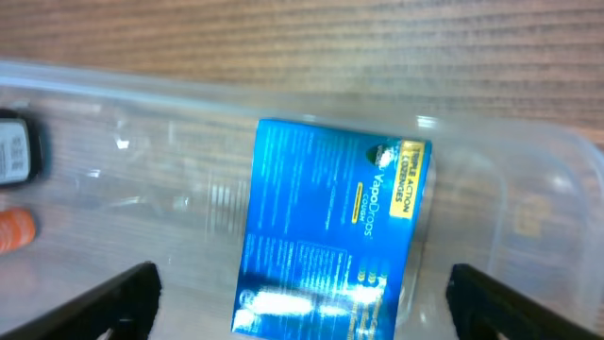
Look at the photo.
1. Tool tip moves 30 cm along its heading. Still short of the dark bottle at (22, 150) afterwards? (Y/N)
N
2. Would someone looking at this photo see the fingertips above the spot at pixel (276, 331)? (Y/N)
Y
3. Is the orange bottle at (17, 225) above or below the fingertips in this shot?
Above
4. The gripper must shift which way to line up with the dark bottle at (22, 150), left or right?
Left
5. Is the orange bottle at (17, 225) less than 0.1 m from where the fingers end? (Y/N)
N
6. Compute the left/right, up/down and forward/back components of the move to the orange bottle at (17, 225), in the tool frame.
19.3 cm left, then 5.0 cm down, then 9.9 cm forward
